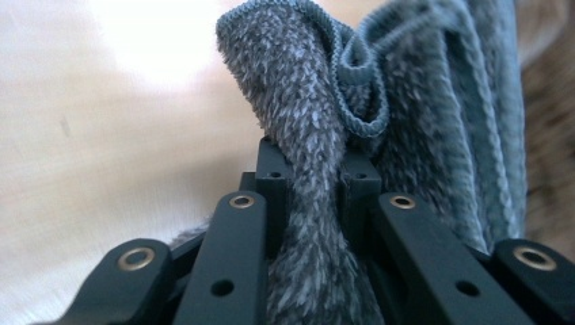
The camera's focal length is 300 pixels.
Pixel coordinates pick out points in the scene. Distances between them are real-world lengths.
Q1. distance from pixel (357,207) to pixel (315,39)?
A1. 6.0 cm

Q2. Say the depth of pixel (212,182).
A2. 15.5 cm

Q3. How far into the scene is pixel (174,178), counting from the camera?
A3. 15.0 cm

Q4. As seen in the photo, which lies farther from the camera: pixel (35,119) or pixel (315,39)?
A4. pixel (35,119)

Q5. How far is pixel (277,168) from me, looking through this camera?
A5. 8.7 cm

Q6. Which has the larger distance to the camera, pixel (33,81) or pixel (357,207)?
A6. pixel (33,81)

